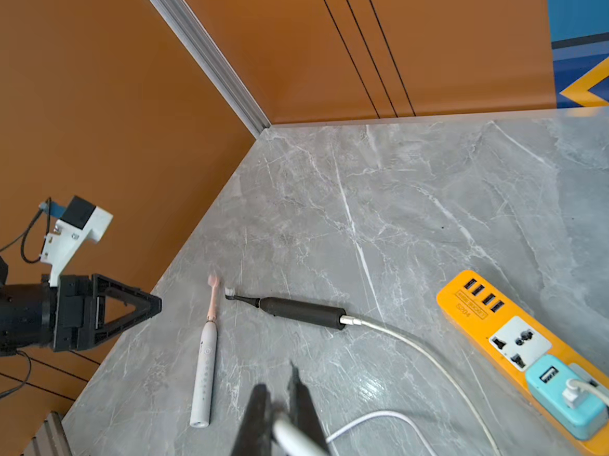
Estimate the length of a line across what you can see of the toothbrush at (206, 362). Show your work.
Real size ≈ 22.8 cm
Opposite edges: (199, 427), (216, 275)
Size in pixels = √((216 - 199)² + (427 - 275)²) = 153 px
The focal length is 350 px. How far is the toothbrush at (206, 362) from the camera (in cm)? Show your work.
Distance from the camera = focal length · real size / size in pixels = 350 · 22.8 / 153 = 52.2 cm
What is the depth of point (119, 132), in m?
0.693
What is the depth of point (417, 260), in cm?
43.6
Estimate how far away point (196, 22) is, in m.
0.737
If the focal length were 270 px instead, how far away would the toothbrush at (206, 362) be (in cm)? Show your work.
Distance from the camera = focal length · real size / size in pixels = 270 · 22.8 / 153 = 40.2 cm
